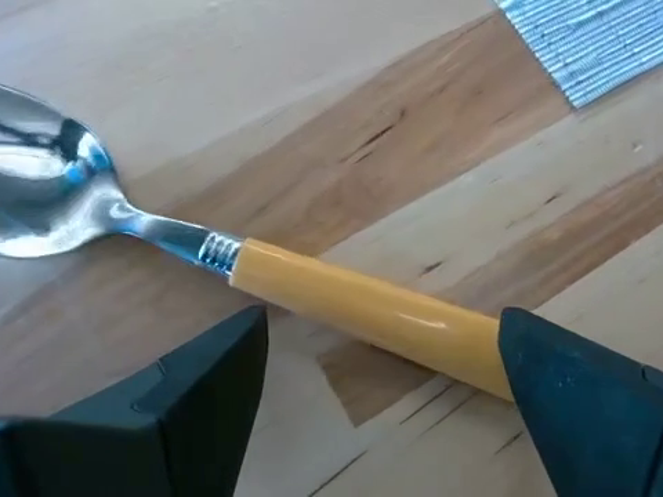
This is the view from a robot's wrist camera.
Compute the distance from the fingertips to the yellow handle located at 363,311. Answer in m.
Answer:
about 0.008 metres
